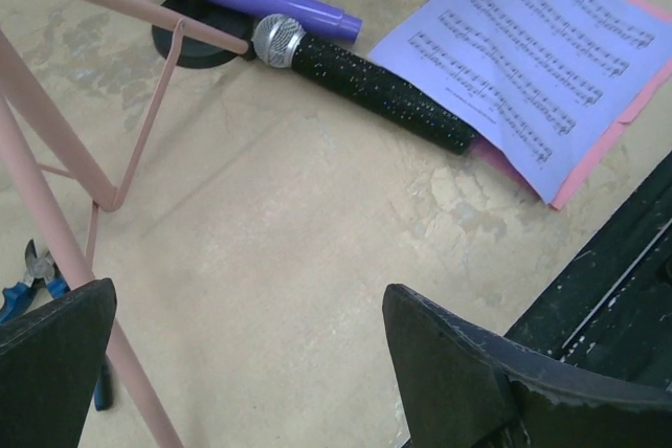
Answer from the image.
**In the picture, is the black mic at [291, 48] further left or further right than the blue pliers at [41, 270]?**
right

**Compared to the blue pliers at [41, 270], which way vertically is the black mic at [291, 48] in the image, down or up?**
up

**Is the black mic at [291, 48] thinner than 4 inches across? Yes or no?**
yes

